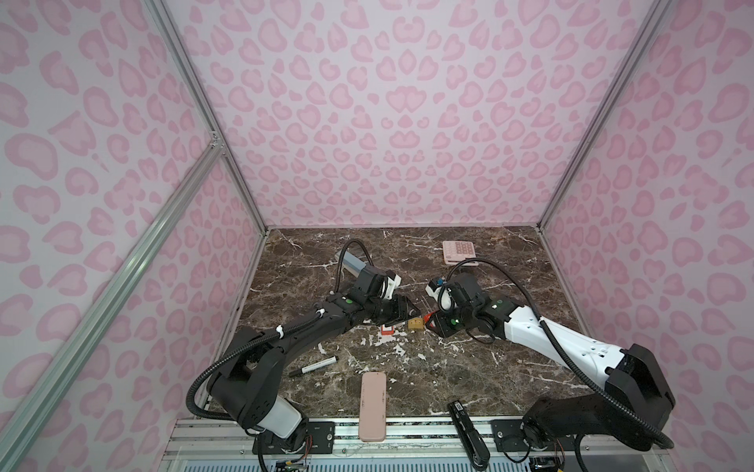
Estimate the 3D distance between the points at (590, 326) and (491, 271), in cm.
36.0
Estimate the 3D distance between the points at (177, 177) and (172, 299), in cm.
32.4
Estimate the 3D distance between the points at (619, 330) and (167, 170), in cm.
134.5
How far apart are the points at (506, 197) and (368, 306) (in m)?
0.772
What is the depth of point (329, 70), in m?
0.828
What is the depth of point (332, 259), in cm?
112.2
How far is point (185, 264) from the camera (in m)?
0.828
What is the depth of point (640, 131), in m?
0.799
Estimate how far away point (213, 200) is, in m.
0.948
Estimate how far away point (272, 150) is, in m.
1.001
